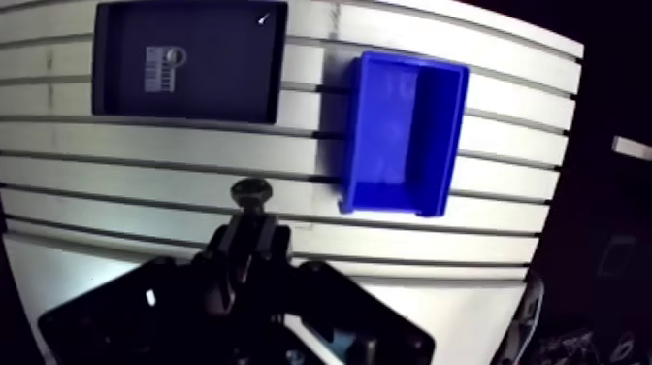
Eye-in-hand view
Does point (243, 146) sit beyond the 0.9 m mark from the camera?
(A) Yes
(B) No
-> B
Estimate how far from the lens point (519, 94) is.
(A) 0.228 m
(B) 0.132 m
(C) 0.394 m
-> C
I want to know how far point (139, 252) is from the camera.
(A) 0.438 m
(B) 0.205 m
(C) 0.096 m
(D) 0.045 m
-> A
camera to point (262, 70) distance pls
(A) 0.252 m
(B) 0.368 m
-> B
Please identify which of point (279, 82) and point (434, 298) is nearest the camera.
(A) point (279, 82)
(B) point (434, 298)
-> A
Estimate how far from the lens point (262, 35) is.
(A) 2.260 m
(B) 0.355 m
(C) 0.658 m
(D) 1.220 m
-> B
